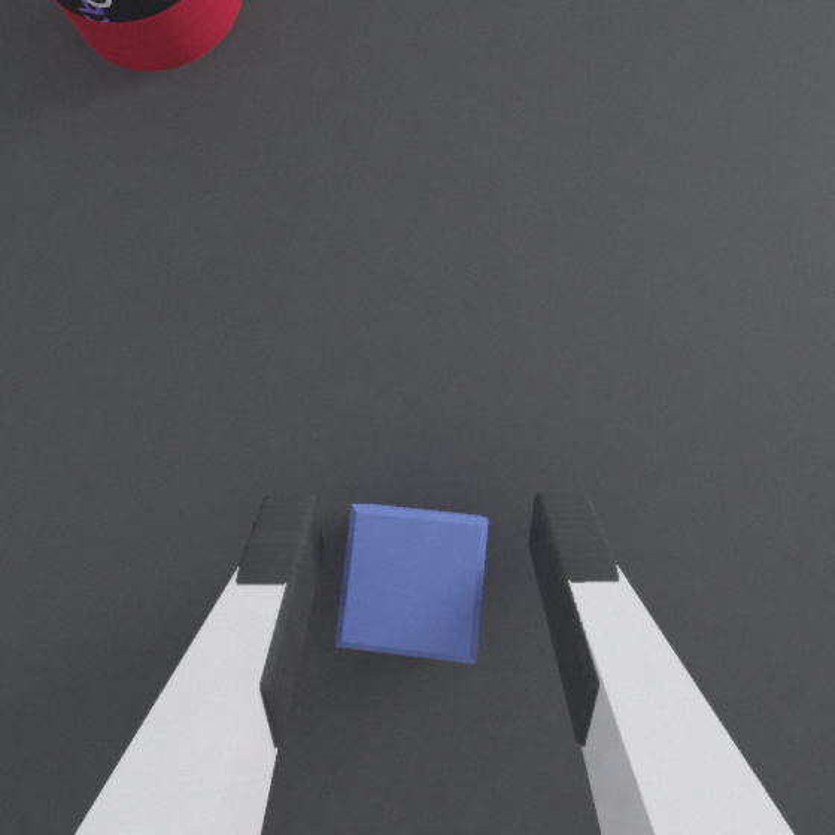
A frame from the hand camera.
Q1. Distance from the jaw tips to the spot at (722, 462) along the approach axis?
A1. 18 millimetres

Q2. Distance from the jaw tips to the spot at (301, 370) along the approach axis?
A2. 35 millimetres

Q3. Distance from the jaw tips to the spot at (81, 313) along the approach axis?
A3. 46 millimetres

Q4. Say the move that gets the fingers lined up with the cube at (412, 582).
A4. left by 2 millimetres, down by 3 millimetres

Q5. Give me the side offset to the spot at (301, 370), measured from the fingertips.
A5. left by 29 millimetres

